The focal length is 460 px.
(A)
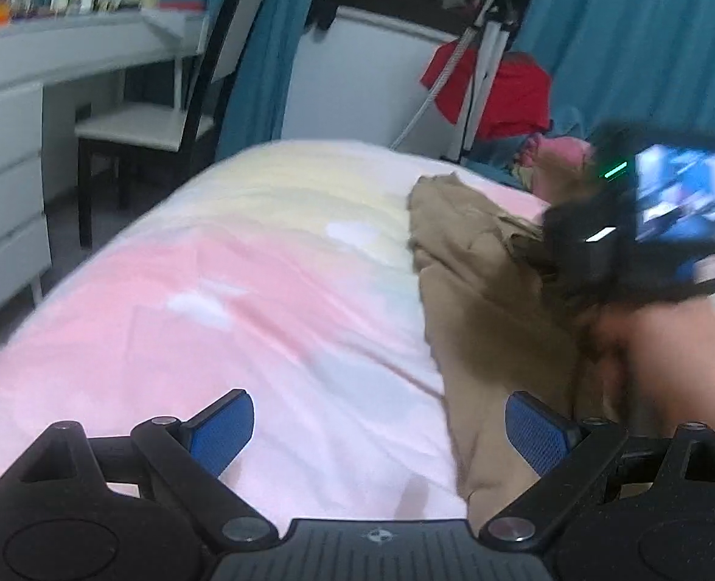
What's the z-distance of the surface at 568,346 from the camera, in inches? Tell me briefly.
13.7 in from the camera.
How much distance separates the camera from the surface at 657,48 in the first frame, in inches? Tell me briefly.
I'd say 49.5 in.
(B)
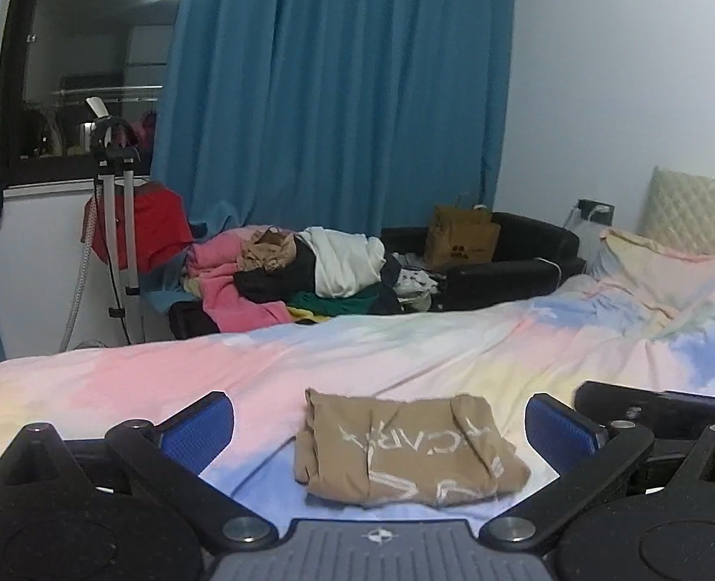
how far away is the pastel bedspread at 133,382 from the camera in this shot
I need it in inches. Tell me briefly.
Depth: 26.5 in.
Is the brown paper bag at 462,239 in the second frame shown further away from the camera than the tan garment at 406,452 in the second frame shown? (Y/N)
Y
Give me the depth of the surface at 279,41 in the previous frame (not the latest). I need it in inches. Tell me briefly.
It's 56.9 in away.
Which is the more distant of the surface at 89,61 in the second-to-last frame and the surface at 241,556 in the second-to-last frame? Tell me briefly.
The surface at 89,61 in the second-to-last frame is farther.
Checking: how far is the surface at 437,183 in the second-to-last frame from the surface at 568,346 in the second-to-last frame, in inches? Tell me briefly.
It's about 10.5 in.
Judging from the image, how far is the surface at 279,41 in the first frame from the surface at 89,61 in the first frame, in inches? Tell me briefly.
Approximately 29.5 in.
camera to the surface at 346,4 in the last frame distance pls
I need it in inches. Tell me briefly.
Depth: 66.3 in.
